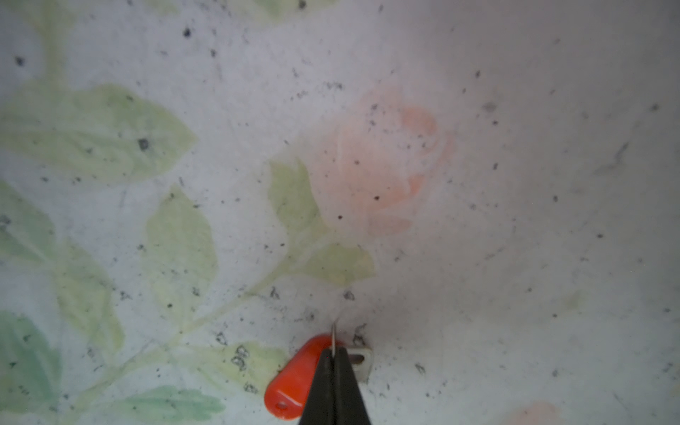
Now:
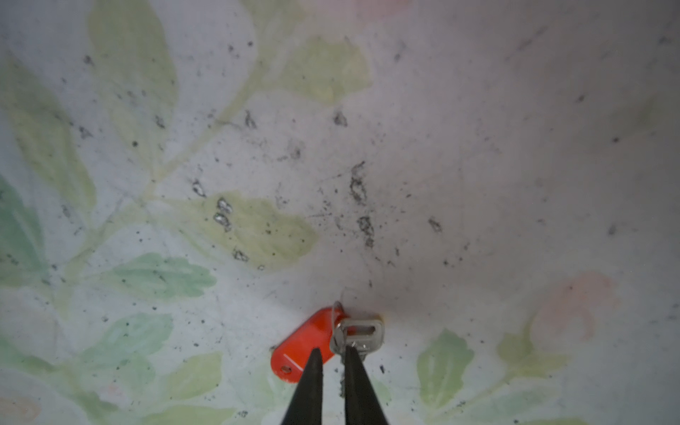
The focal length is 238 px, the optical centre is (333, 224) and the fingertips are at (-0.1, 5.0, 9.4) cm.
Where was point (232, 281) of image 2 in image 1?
[239, 408]
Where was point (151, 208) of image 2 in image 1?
[174, 352]
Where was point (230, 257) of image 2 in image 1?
[241, 389]
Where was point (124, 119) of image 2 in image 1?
[164, 288]
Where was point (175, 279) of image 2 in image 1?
[185, 406]
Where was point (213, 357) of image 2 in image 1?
out of view
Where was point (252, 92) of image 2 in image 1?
[279, 275]
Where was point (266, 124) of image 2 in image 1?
[288, 297]
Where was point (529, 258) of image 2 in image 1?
[493, 391]
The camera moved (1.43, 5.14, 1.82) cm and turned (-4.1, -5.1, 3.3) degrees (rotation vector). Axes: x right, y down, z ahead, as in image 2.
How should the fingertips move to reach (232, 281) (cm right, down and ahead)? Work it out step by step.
In image 1: (239, 408)
Lens distortion: small, but non-square pixels can throw off triangulation
Depth ≈ 10.1 cm
Right of the camera = (x − centre x) × depth ÷ focal length = (232 − 333) × 10.1 ÷ 238 = -4.3 cm
Down from the camera = (y − centre y) × depth ÷ focal length = (281 − 224) × 10.1 ÷ 238 = 2.4 cm
From the fingertips = (right, down, depth) − fingertips = (-4.3, 2.4, 10.1) − (-0.1, 5.0, 9.4) = (-4.2, -2.6, 0.7) cm
Is that point where the fingertips would close? no
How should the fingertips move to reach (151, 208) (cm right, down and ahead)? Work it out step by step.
In image 1: (174, 352)
Lens distortion: small, but non-square pixels can throw off triangulation
Depth ≈ 8.9 cm
Right of the camera = (x − centre x) × depth ÷ focal length = (151 − 333) × 8.9 ÷ 238 = -6.8 cm
Down from the camera = (y − centre y) × depth ÷ focal length = (208 − 224) × 8.9 ÷ 238 = -0.6 cm
From the fingertips = (right, down, depth) − fingertips = (-6.8, -0.6, 8.9) − (-0.1, 5.0, 9.4) = (-6.7, -5.6, -0.5) cm
Is that point where the fingertips would close? no
